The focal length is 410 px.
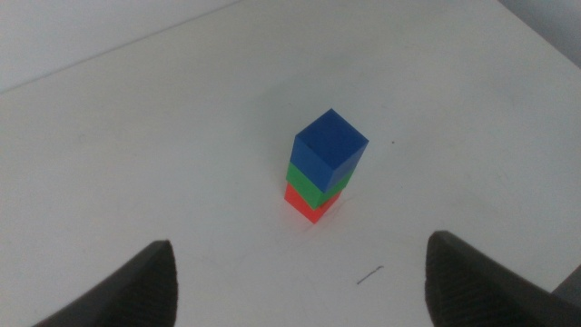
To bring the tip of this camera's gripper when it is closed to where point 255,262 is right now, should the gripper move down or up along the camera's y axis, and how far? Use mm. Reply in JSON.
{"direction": "down", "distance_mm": 82}

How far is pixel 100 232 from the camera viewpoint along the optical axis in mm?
473

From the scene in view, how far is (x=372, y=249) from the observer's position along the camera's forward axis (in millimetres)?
487

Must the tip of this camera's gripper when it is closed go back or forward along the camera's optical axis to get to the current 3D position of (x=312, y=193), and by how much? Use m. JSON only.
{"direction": "forward", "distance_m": 0.306}

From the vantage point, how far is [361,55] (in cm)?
65.3

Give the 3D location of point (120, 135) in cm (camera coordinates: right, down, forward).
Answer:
(-22.2, -3.7, 54.1)

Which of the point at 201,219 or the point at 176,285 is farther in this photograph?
the point at 201,219

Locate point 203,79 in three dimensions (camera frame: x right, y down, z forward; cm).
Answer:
(-12.6, -12.3, 60.2)

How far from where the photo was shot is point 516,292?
8.3 centimetres

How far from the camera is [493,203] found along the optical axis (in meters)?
0.54

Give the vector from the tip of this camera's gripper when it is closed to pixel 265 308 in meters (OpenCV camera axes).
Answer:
(-0.030, 0.124, 0.323)

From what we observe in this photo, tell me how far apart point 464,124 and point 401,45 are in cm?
17.0

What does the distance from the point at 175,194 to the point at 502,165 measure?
0.44m

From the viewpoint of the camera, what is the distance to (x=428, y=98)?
0.62 metres

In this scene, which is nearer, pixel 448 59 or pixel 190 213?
pixel 190 213

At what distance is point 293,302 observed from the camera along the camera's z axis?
44.9 cm

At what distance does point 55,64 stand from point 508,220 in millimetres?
619

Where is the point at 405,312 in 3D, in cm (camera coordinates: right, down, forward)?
(12.6, 16.3, 45.3)

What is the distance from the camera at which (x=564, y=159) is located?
580mm

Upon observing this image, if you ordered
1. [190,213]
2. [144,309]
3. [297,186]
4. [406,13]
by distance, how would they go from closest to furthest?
[144,309] → [297,186] → [190,213] → [406,13]

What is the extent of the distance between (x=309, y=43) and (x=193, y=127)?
0.24 meters

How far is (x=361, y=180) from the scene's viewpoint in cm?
53.6

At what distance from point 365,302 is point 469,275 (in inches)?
15.18

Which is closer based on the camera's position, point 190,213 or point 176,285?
point 176,285

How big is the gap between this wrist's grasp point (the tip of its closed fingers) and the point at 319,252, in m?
0.37

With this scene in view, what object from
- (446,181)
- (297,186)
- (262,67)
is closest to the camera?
(297,186)

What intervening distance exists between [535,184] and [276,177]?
1.140 feet
